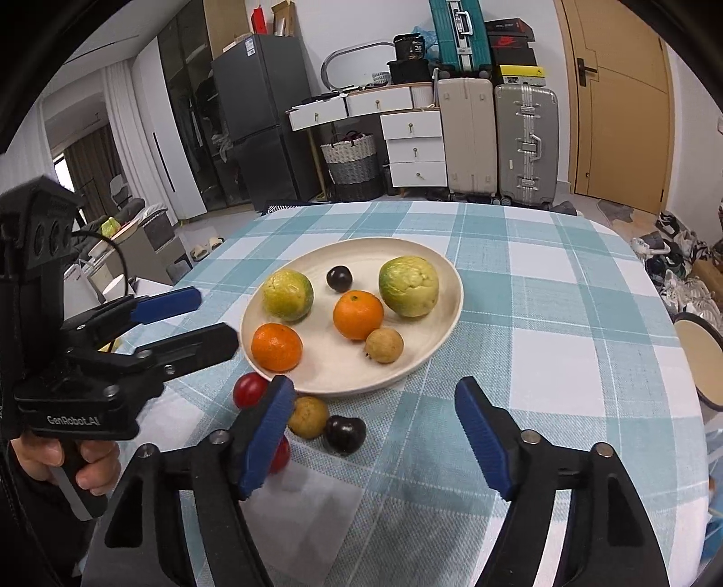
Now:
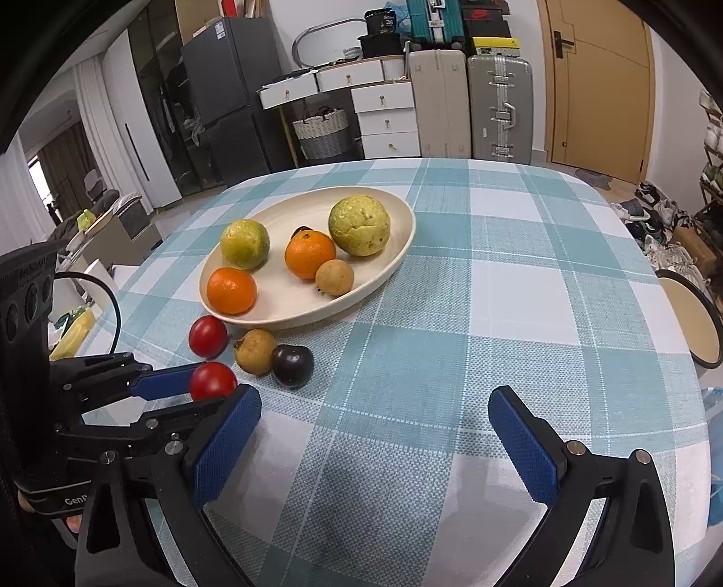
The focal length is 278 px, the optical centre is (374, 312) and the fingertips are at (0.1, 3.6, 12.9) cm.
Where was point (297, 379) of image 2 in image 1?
[349, 447]
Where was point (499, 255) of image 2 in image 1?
[538, 323]
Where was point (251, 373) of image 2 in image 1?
[302, 437]
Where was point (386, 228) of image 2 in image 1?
[436, 290]
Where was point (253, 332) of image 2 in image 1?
[306, 399]
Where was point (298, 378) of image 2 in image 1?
[351, 447]
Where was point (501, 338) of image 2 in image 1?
[537, 412]
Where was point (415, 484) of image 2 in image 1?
[455, 543]
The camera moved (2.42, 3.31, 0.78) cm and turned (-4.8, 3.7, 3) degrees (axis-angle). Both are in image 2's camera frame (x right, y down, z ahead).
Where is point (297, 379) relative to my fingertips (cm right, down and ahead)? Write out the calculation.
In image 1: (349, 447)
Lens distortion: too large to triangulate
Depth by eye ≈ 15.6 cm
Right of the camera ≈ -4.6 cm
Down from the camera ≈ 3.9 cm
From the fingertips = (right, down, depth) - fingertips = (-4.6, 3.9, 15.6) - (0.1, 3.6, 12.9) = (-4.7, 0.3, 2.7) cm
Between the fingers? no
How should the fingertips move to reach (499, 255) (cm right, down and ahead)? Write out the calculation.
In image 1: (538, 323)
Lens distortion: too large to triangulate
Depth by eye ≈ 21.9 cm
Right of the camera ≈ 10.8 cm
Down from the camera ≈ -4.9 cm
From the fingertips = (right, down, depth) - fingertips = (10.8, -4.9, 21.9) - (0.1, 3.6, 12.9) = (10.7, -8.5, 9.0) cm
Between the fingers? no
